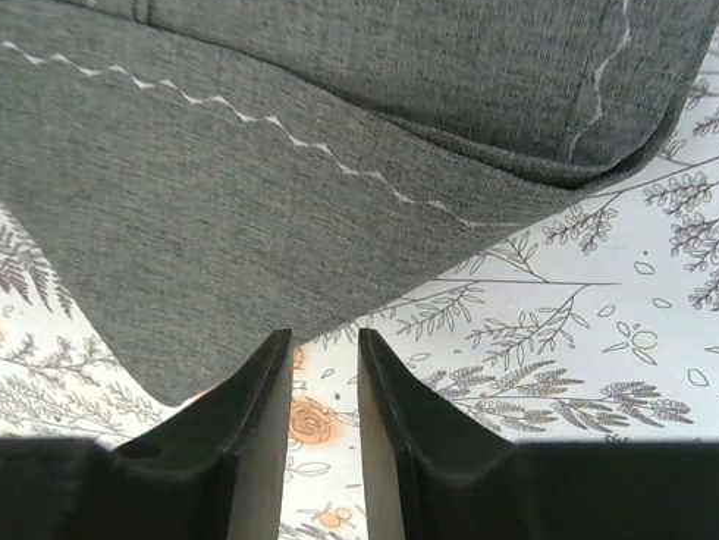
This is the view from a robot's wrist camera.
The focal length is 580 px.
1. I want to know how far the spot at <261, 49> is from the camera. (Unit: mm)
approximately 204 millimetres
2. what is distance of the spot at <65, 137> to the camera
(Unit: mm)
approximately 229 millimetres
3. How much further from the lens than the spot at <696, 273> is the spot at <30, 170>? (Unit: mm)
approximately 37 millimetres
4. Find the depth of the spot at <207, 72>. (Unit: mm)
approximately 208 millimetres
5. The spot at <696, 273> to the spot at <504, 112>, how far? (Unit: mm)
approximately 86 millimetres
6. How far does the spot at <386, 200> lie from the point of view of this shot? (Unit: mm)
approximately 198 millimetres
7. how far between the spot at <65, 137> and the spot at <261, 49>
(Unit: mm)
approximately 93 millimetres
